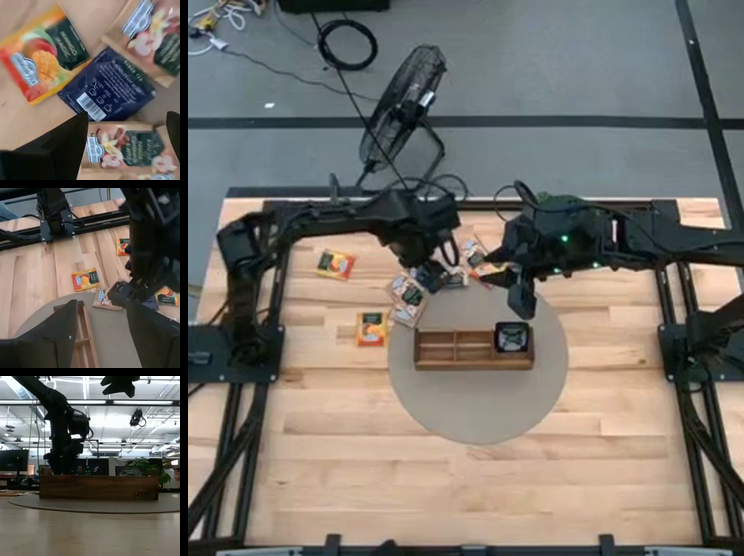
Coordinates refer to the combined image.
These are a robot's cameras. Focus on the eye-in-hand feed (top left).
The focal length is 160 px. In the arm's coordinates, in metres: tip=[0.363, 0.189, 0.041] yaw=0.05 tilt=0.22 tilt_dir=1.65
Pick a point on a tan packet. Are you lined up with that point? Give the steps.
Tan packet: pixel (125, 152)
Going straight down, the gripper lands at: (125, 105)
Offset right in the picture ≈ 0.000 m
Offset up in the picture ≈ -0.050 m
Picture right, in the arm's axes = (cos(yaw), sin(yaw)) = (cos(0.05), sin(0.05)) = (0.999, 0.050)
Picture up, in the arm's axes = (-sin(yaw), cos(yaw)) = (-0.050, 0.999)
Move = offset right × picture right + offset up × picture up = 0.000 × (0.999, 0.050) + (-0.050) × (-0.050, 0.999) = (0.003, -0.050) m
Target = tip + move = (0.363, 0.189) + (0.003, -0.050) = (0.366, 0.139) m
Length of the move = √(0.003² + (-0.050)²) = 0.050 m
Lined up (within 0.02 m)? 0.050 ≥ 0.02, so no
